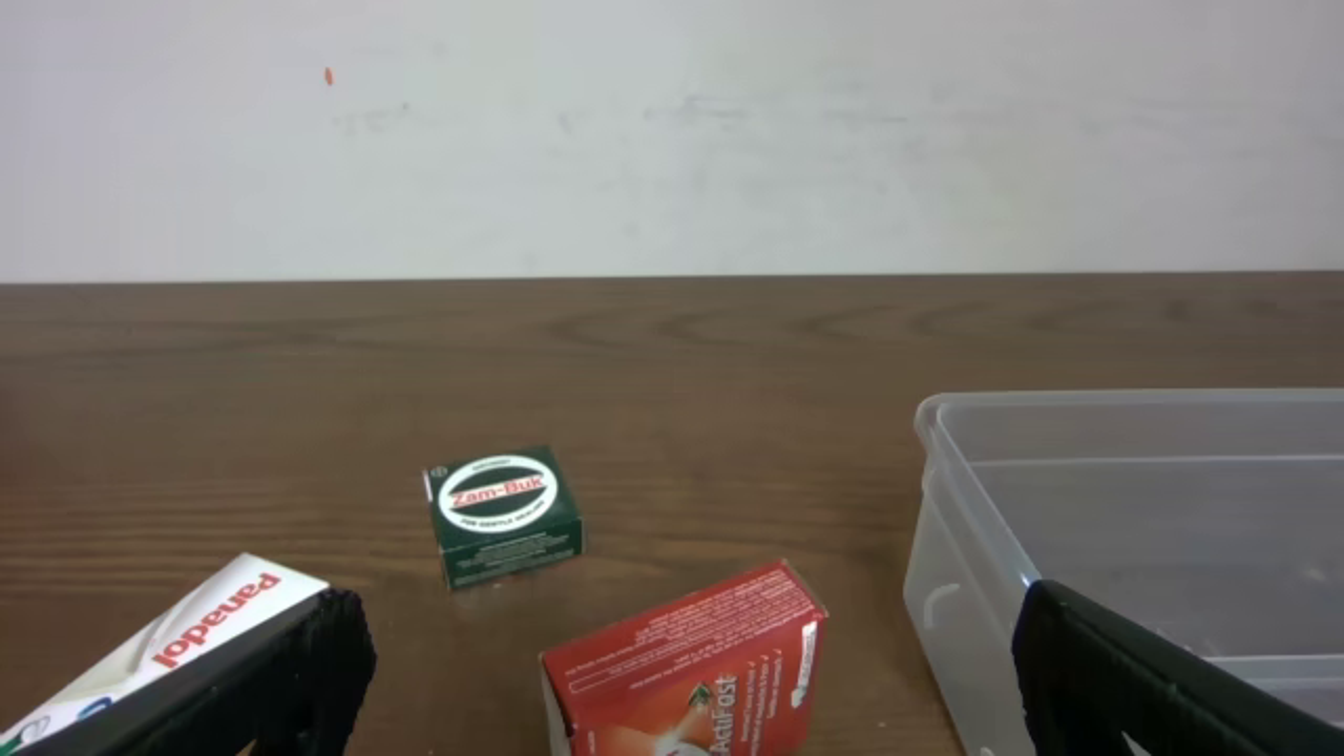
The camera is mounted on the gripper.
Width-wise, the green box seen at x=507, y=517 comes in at 6.2 cm.
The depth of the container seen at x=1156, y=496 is 30.0 cm.
